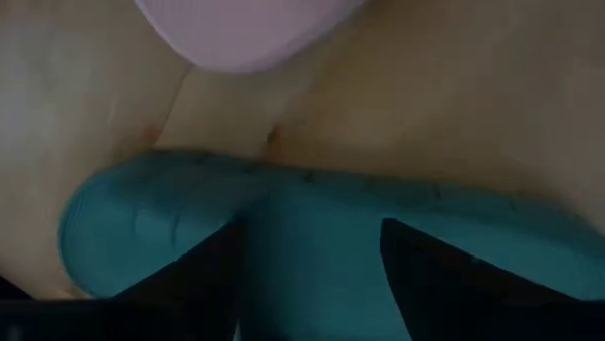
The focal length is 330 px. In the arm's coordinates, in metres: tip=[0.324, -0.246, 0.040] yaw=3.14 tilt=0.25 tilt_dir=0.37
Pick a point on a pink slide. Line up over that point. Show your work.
Pink slide: pixel (235, 34)
Spot straight below the gripper: (325, 203)
Gap right in the image ≈ -0.032 m
Gap up in the image ≈ 0.062 m
Image right, in the arm's axes = (cos(yaw), sin(yaw)) = (cos(3.14), sin(3.14)) = (-1.000, 0.002)
Image up, in the arm's axes = (-sin(yaw), cos(yaw)) = (-0.002, -1.000)
Move = gap right · image right + gap up · image up = -0.032 · (-1.000, 0.002) + 0.062 · (-0.002, -1.000) = (0.032, -0.062) m
New position = tip + move = (0.324, -0.246) + (0.032, -0.062) = (0.356, -0.308) m
Distance to move = √(0.032² + (-0.062)²) = 0.070 m
Lined up before the move (within 0.02 m)? 0.070 ≥ 0.02, so no
